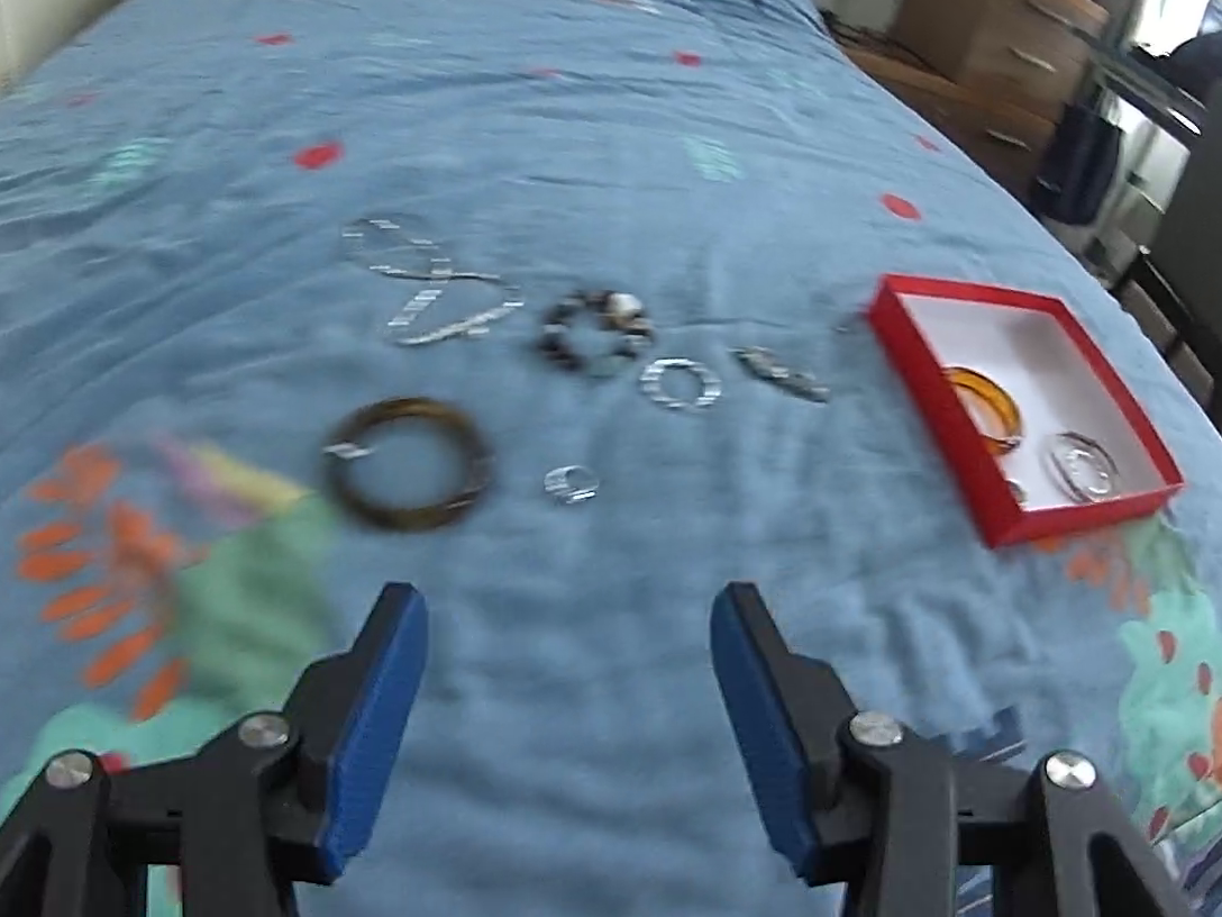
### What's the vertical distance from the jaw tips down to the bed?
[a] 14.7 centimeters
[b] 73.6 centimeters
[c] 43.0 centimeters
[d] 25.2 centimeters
[a] 14.7 centimeters

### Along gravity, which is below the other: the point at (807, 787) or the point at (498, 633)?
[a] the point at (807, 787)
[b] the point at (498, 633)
[b] the point at (498, 633)

